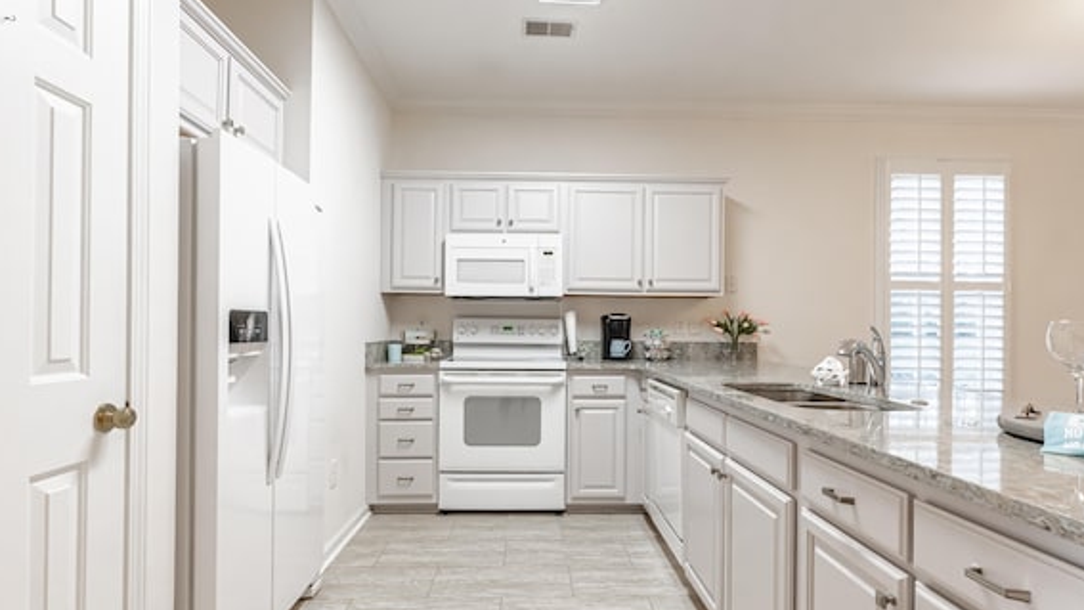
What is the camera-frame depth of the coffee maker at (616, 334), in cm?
475.0
